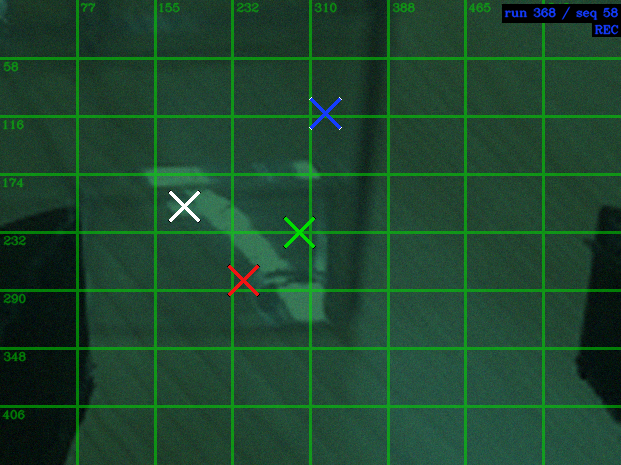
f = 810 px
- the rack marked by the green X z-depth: 23.4 cm.
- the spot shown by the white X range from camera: 23.9 cm.
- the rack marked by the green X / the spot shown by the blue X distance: 4.3 cm.
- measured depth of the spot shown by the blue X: 25.3 cm.
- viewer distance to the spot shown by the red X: 22.7 cm.
